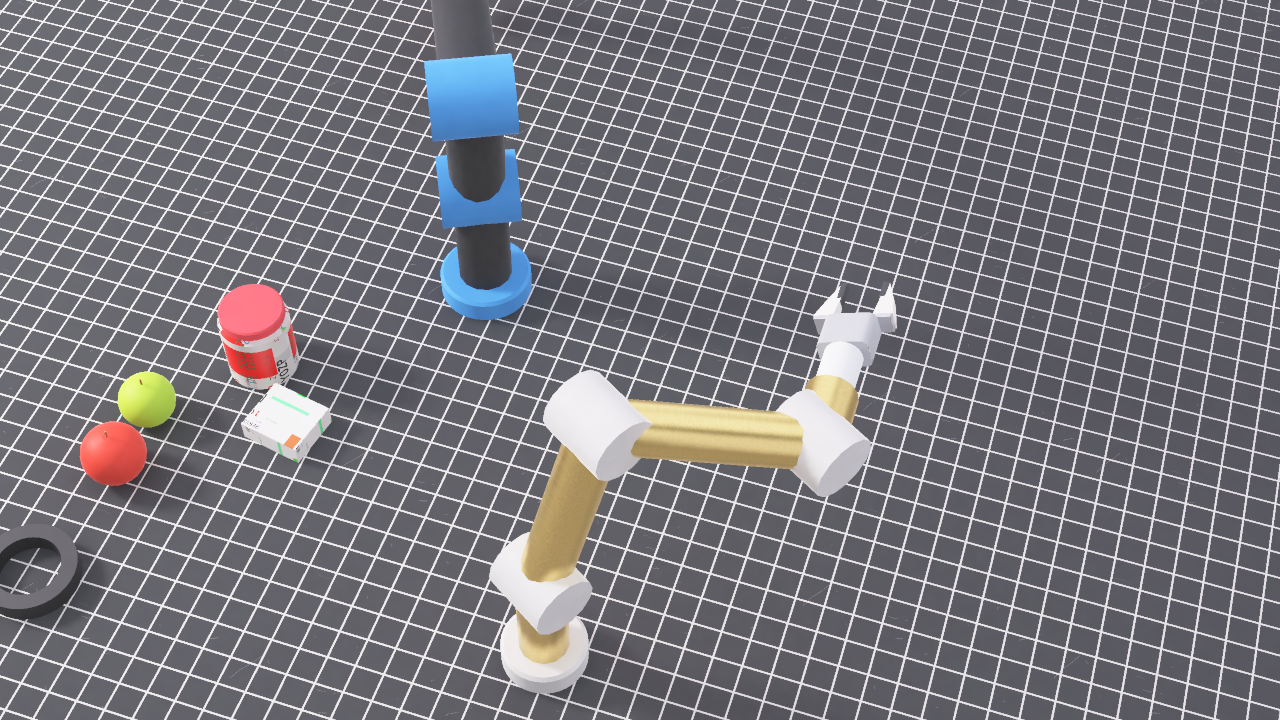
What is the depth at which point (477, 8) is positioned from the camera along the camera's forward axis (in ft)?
6.800

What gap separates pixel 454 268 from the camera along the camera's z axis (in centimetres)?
230.4

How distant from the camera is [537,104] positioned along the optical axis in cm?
253.5

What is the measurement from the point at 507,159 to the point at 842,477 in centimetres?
62.6

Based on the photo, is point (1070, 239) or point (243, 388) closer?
point (243, 388)

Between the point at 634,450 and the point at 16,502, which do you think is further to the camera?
the point at 16,502

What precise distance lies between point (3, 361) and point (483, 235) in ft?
2.066

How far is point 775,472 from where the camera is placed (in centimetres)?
216.2

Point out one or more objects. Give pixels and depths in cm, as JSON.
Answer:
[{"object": "box", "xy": [286, 422], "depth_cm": 216.3}]

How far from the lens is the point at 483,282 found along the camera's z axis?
227.2 centimetres

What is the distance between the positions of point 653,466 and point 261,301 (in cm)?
51.6

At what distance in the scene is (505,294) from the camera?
89.74 inches

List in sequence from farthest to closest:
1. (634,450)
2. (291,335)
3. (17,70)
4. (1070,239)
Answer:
1. (17,70)
2. (1070,239)
3. (291,335)
4. (634,450)

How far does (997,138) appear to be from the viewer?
250.6 cm

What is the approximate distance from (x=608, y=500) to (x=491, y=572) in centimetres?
29.1

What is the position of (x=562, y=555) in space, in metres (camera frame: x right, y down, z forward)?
(-0.079, 0.199, 1.814)

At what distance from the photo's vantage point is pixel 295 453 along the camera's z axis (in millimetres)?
2145

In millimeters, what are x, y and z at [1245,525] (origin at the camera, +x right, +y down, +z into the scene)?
(720, 197, 2126)
